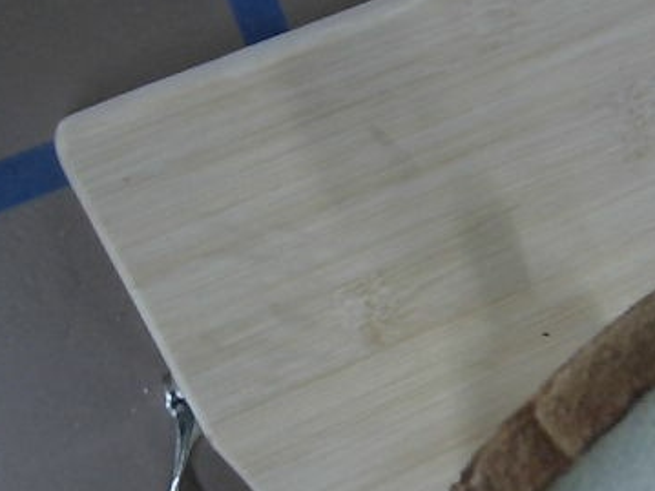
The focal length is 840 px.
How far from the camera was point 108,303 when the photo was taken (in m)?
0.20

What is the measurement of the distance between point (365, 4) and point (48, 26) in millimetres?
64

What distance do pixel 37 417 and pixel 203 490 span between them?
0.04 m

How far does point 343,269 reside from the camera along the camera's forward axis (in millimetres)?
194

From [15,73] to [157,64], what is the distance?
0.091 ft

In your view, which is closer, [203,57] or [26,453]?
[203,57]

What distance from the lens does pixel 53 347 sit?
0.659 ft

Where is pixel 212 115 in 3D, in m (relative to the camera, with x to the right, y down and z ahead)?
(-0.023, -0.026, 0.178)

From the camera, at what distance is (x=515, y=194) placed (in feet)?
0.65

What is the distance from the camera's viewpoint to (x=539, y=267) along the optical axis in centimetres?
20.5

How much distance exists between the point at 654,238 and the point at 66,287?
143 millimetres

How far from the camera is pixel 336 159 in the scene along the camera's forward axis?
18.6cm

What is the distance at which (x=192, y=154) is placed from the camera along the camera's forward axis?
0.587ft

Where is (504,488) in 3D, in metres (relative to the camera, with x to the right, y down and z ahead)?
(0.031, 0.043, 0.143)

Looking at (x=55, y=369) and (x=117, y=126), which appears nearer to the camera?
(x=117, y=126)

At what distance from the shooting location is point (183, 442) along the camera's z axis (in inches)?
8.49

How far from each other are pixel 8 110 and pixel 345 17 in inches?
2.81

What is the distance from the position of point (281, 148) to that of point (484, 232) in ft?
0.17

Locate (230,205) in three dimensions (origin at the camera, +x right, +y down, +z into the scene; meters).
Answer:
(-0.020, -0.008, 0.184)

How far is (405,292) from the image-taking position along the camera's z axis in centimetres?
20.0
